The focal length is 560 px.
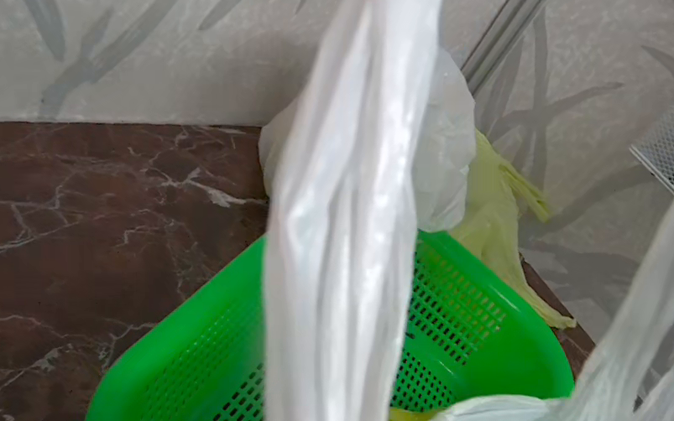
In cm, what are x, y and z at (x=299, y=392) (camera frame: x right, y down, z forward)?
(-0.5, 2.2, 7.2)

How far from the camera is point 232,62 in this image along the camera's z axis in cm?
63.8

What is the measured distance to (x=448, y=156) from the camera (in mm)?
515

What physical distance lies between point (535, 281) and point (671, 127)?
0.25m

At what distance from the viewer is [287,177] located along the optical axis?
77mm

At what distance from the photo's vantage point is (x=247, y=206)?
1.893 ft

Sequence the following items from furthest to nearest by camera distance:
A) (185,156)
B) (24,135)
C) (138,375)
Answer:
(185,156) > (24,135) > (138,375)

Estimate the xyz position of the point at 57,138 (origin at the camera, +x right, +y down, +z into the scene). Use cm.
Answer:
(-24.8, -5.7, 50.7)

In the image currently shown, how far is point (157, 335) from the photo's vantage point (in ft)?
1.00

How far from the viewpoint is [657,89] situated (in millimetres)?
757

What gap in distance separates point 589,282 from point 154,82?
0.64m

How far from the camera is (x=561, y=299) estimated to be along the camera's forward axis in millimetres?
854

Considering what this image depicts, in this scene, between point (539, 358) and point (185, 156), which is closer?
point (539, 358)

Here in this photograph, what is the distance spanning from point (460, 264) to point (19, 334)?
364 mm

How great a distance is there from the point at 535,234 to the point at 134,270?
63.5 cm

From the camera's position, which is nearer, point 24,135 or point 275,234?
point 275,234

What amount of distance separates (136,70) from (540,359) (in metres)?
0.47

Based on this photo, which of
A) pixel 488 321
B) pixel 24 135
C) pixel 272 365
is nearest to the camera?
pixel 272 365

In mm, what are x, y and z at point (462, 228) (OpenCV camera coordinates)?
(130, 20, 588)

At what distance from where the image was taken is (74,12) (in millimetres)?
499

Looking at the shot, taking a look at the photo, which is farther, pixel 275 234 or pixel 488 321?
pixel 488 321

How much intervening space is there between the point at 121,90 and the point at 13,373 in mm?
307

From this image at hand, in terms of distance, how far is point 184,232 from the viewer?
509mm
